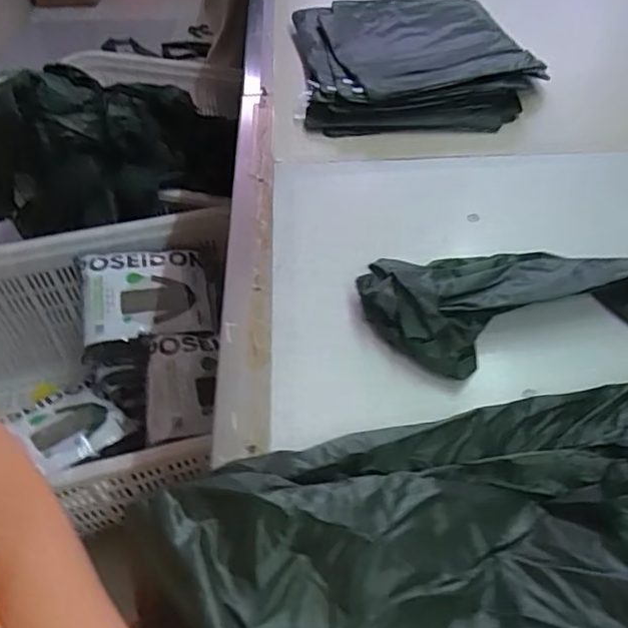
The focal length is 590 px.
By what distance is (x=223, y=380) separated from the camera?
1.866 feet

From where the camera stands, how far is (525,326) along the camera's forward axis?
597 mm

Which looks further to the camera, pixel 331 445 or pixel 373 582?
pixel 331 445

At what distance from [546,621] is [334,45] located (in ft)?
2.690

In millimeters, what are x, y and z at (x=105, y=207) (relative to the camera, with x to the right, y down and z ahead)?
(-480, -245, 1362)

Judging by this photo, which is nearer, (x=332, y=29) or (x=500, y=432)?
(x=500, y=432)

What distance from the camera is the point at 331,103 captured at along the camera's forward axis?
802 millimetres

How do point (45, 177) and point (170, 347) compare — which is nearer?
point (170, 347)

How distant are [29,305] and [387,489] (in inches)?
44.92

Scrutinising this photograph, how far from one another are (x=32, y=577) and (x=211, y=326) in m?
0.948

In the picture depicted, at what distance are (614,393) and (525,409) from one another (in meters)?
0.088

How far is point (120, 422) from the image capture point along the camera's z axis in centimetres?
124.4

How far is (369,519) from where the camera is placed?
1.349 ft

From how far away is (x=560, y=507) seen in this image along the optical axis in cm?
45.0

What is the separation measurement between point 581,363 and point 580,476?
12.8 centimetres

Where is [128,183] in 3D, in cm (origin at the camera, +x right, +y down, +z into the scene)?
(-41.5, -29.3, 132.2)

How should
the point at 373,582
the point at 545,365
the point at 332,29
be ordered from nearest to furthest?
the point at 373,582, the point at 545,365, the point at 332,29

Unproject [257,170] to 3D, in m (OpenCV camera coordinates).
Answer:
(-0.071, -0.182, 0.745)

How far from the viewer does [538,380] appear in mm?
540

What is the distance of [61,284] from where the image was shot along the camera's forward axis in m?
1.307

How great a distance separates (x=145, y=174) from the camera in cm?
131.7

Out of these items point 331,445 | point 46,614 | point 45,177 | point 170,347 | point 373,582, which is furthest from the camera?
point 45,177

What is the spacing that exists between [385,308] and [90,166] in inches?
39.36
